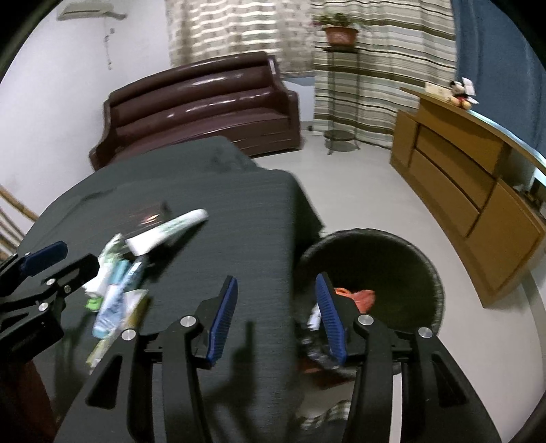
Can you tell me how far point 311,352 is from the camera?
0.211 m

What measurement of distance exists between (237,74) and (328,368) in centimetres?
223.4

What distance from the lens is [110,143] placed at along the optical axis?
4.514 ft

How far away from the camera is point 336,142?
5.543 feet

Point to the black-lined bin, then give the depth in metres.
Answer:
(427, 262), 0.260 metres

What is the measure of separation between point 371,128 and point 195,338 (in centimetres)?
210.1

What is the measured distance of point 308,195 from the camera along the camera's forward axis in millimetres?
1267

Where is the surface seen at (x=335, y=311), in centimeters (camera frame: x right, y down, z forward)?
(2.5, 3.5, 8.2)

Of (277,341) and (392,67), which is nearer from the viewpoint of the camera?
(277,341)

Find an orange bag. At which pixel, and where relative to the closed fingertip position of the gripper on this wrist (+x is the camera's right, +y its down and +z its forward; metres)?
(362, 296), offset (0.152, 0.085, 0.210)

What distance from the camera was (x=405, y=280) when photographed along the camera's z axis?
0.296 metres

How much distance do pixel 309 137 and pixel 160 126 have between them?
148.1cm

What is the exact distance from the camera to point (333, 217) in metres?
1.104

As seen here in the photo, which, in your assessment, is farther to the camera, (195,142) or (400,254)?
(195,142)

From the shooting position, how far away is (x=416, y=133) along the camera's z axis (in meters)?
1.019

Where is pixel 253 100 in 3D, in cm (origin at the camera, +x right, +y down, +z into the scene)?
(-22.1, -122.0, 171.2)

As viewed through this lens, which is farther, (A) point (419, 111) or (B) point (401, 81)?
(B) point (401, 81)

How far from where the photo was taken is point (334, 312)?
8.1 cm

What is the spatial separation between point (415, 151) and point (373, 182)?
38.5 centimetres
